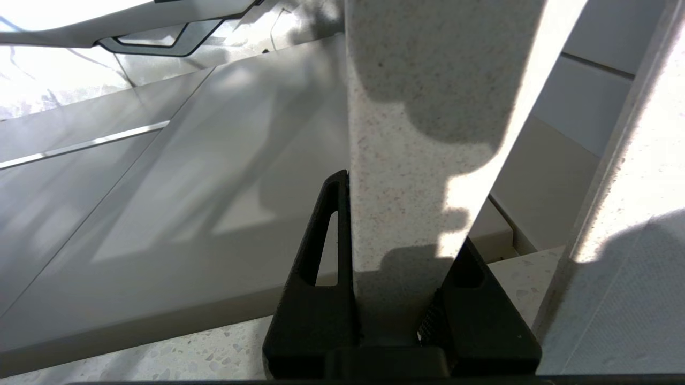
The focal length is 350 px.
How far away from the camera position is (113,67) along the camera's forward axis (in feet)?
2.431

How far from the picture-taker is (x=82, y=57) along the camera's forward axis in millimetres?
737

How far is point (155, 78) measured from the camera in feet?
2.488

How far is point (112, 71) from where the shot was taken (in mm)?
751

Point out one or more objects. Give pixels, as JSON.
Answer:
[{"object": "cutting board", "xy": [428, 107]}]
